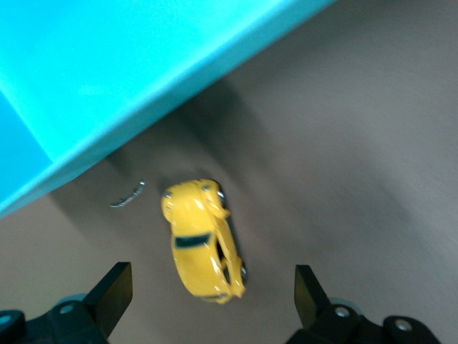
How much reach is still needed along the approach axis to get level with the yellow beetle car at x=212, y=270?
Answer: 44 millimeters forward.
